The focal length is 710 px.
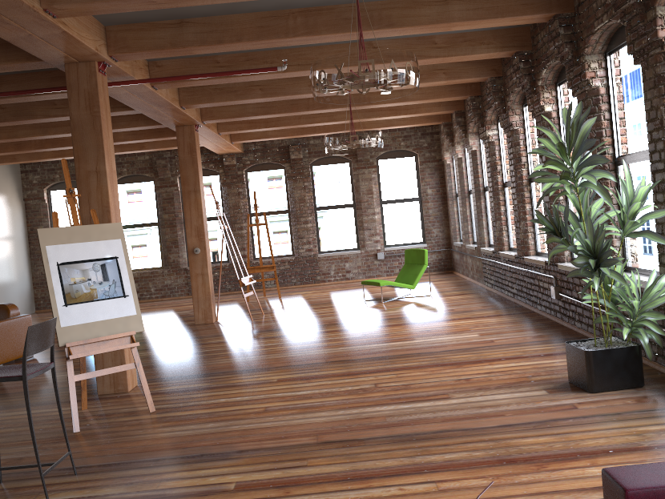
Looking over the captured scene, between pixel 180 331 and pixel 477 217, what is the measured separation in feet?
17.9

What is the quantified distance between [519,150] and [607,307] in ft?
14.3

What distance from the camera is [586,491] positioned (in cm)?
341

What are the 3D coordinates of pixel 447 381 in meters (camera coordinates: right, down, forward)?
(0.95, 1.09, 5.85)

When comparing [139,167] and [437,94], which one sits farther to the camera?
[139,167]

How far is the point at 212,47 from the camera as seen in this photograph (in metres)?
6.61

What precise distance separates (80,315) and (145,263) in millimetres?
10627

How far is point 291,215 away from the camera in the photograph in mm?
15893

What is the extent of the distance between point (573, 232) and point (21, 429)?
4509mm

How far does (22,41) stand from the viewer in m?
5.73

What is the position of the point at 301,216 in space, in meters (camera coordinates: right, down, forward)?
(-0.68, -0.73, 15.81)

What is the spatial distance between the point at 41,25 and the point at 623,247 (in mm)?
5236

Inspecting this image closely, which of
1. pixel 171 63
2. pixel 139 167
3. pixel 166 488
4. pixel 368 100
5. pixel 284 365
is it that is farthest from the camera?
pixel 139 167

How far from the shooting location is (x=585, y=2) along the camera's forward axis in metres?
6.19

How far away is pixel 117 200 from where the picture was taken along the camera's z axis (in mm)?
6819

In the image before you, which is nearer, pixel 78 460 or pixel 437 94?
pixel 78 460

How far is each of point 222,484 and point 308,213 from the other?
11982 mm

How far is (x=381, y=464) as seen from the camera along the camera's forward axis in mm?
4064

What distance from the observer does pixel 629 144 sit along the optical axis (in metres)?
6.14

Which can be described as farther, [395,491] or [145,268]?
[145,268]

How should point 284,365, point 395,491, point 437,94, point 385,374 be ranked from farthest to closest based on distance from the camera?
1. point 437,94
2. point 284,365
3. point 385,374
4. point 395,491

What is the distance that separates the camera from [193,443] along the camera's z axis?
485cm

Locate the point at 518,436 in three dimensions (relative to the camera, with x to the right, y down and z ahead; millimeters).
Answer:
(1127, 1133, 4299)
